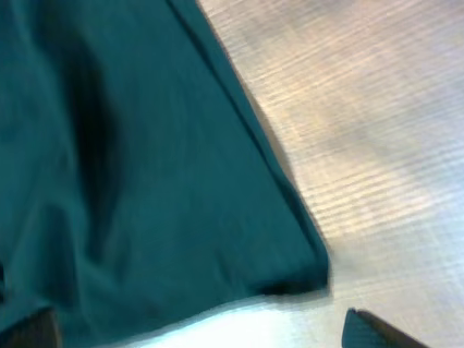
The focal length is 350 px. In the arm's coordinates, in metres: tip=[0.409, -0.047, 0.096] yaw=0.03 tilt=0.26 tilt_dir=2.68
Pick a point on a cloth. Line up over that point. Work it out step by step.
Cloth: pixel (77, 187)
Where the gripper would land: (253, 202)
Error right in the image ≈ -0.109 m
Error up in the image ≈ 0.000 m
Image right, in the arm's axes = (cos(yaw), sin(yaw)) = (cos(0.03), sin(0.03)) = (1.000, 0.030)
Image up, in the arm's axes = (-sin(yaw), cos(yaw)) = (-0.030, 1.000)
Move = error right × image right + error up × image up = -0.109 × (1.000, 0.030) + 0.000 × (-0.030, 1.000) = (-0.109, -0.003) m
Goal = tip + move = (0.409, -0.047) + (-0.109, -0.003) = (0.300, -0.050) m
Length of the move = √((-0.109)² + (-0.003)²) = 0.109 m
Lined up to begin with (within 0.02 m)? 0.109 ≥ 0.02, so no
